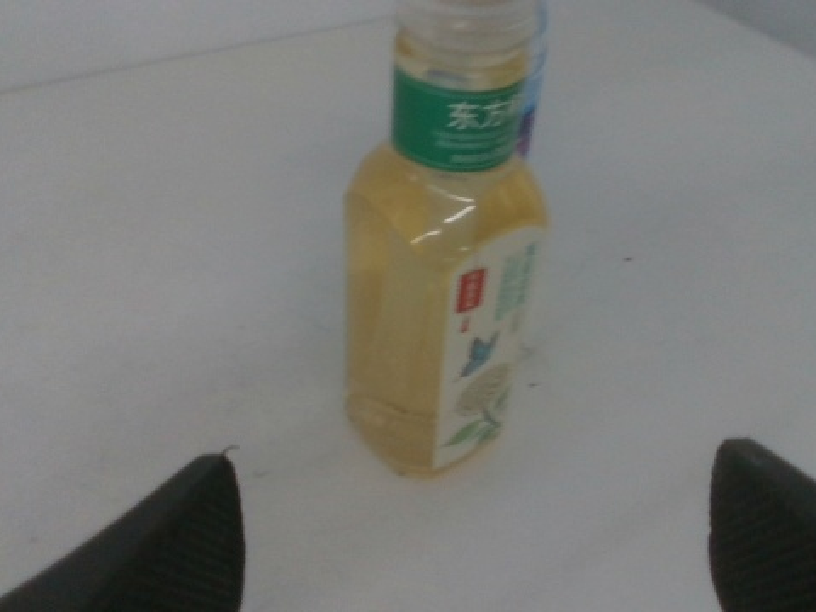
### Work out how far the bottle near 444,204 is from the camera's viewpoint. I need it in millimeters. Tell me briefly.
Depth: 233 millimetres.

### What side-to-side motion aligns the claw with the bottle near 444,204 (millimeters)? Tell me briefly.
6 millimetres to the left or so.

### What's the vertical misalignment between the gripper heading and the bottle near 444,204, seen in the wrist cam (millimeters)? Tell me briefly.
Moving 13 millimetres up aligns it.

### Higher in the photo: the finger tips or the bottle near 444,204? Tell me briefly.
The bottle near 444,204 is higher in the photo.

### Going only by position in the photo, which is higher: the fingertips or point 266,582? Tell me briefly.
In the photo, the fingertips appear higher than point 266,582.

